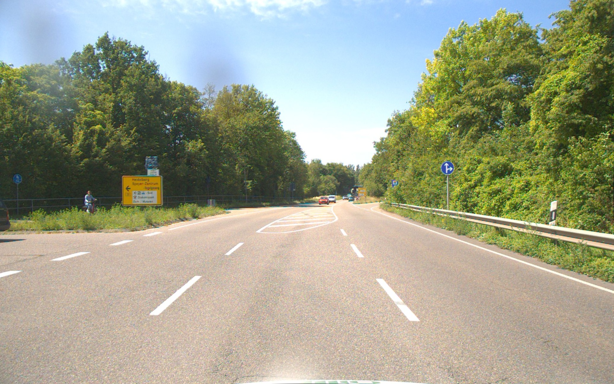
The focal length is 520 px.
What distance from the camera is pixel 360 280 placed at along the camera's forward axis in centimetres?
884

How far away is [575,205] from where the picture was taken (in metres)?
15.7

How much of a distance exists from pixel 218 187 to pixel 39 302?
54585mm

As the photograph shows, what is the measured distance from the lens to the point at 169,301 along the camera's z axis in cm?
693

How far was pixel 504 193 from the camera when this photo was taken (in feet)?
70.7

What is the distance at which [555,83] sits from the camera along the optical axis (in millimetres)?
17658

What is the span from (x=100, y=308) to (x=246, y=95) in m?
65.0

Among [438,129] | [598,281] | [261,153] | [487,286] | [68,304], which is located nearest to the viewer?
[68,304]

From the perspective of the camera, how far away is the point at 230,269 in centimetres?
979

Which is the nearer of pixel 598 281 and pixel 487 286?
pixel 487 286

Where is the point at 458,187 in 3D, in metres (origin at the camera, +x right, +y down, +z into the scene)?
(6.97, -0.08, 24.55)

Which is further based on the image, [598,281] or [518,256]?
[518,256]

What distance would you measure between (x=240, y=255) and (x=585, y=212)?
10.1 metres

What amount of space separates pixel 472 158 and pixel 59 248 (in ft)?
62.0

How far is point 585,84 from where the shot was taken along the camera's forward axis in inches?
654

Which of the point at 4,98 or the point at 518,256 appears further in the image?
the point at 4,98

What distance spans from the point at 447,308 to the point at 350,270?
3.17 m

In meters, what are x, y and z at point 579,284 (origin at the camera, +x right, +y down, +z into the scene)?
(4.51, 1.53, 8.71)

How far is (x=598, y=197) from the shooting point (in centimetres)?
1355

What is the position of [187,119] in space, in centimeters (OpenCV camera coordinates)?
(-1382, -734, 5741)

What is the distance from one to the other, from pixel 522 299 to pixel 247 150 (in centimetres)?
6380

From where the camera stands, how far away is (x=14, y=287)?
783 centimetres

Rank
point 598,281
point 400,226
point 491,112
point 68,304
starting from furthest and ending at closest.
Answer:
point 491,112 > point 400,226 > point 598,281 > point 68,304
